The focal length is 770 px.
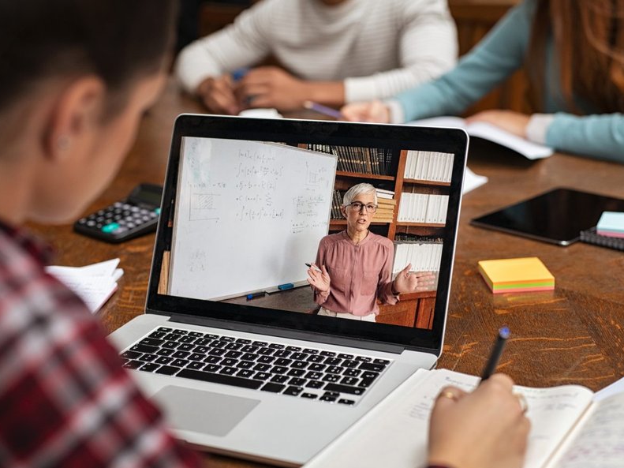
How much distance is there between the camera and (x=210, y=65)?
216 centimetres

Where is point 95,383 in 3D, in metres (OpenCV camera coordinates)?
(-0.11, 0.07, 0.38)

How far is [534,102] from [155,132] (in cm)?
92

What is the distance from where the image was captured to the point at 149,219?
3.73ft

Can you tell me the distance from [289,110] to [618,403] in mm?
1361

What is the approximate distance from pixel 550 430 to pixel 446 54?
5.49ft

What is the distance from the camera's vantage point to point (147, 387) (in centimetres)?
69

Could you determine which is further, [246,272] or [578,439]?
[246,272]

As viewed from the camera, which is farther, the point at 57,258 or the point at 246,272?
the point at 57,258

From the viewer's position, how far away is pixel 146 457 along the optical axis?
0.38 m

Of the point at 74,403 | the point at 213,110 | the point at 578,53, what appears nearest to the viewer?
the point at 74,403

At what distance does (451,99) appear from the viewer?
1.88 m

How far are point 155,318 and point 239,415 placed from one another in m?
0.22

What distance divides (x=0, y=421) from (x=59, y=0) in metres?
0.20

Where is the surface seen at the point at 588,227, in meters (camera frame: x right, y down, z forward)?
(0.40, -0.01, 1.12)

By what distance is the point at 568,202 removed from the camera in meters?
1.24

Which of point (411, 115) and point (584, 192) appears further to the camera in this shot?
point (411, 115)

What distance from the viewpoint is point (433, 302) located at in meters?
0.75

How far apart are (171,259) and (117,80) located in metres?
0.41

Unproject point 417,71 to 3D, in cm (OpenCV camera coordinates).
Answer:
(28, -44, 207)

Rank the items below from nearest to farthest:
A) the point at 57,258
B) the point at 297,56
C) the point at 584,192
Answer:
the point at 57,258
the point at 584,192
the point at 297,56

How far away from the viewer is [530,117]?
1.67 metres

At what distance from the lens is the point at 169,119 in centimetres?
181
